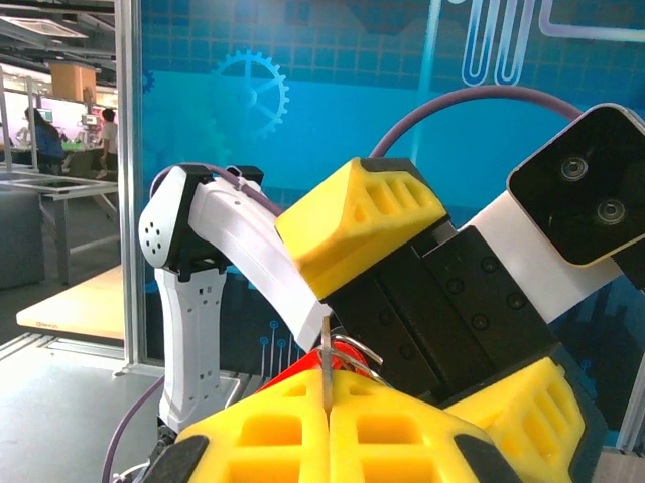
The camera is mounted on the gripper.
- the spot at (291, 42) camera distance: 27 in
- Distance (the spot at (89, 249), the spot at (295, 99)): 144 in
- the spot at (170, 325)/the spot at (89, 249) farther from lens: the spot at (89, 249)
